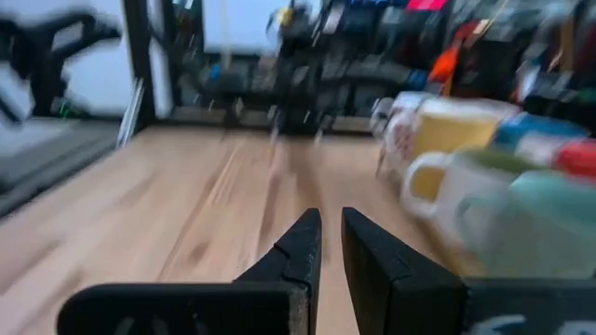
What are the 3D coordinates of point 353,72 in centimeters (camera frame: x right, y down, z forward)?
(16.8, -32.7, 102.2)

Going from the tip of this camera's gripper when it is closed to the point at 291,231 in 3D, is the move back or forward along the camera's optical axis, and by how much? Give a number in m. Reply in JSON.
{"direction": "back", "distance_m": 0.026}

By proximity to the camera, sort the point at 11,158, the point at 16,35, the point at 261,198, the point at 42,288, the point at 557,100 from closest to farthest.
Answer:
the point at 42,288 → the point at 261,198 → the point at 11,158 → the point at 16,35 → the point at 557,100

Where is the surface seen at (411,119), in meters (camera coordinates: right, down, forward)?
(0.146, -0.067, 0.411)

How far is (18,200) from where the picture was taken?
1.340 ft

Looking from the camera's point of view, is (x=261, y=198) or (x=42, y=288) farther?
(x=261, y=198)

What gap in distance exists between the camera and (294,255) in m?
0.069

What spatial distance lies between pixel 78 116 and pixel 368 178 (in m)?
0.715

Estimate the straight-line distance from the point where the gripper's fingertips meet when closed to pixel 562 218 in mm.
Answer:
169

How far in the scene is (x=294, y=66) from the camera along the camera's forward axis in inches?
21.80

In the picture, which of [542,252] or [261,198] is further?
[261,198]

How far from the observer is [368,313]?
0.076 metres

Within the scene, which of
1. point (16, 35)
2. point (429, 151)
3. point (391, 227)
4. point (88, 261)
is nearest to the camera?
point (88, 261)

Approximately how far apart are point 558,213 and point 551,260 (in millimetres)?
31

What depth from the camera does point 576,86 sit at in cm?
260.4

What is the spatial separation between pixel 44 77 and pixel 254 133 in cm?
48.6

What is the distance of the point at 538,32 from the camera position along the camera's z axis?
7.949 feet

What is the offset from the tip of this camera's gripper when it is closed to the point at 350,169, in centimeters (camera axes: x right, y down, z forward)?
(8.0, -1.6, 47.6)

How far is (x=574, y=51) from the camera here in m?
2.570

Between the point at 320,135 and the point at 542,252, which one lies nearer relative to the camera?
the point at 542,252

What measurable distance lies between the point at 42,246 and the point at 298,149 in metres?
0.455

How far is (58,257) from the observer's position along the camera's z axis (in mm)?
318

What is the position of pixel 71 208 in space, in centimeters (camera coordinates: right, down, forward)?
(-31.2, 5.4, 40.1)

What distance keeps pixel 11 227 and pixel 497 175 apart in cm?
53.1

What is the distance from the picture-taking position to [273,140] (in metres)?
0.714

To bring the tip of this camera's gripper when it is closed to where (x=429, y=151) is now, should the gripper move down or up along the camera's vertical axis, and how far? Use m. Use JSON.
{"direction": "up", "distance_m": 0.041}

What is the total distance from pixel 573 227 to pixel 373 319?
180mm
